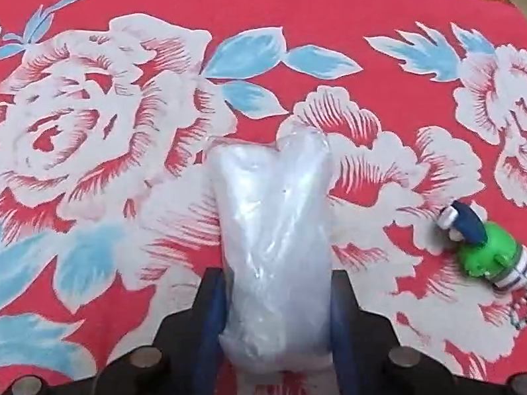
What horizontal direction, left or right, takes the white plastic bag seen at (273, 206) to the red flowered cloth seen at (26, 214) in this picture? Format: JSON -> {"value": "left"}
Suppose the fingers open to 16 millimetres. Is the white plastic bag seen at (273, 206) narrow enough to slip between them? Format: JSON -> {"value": false}
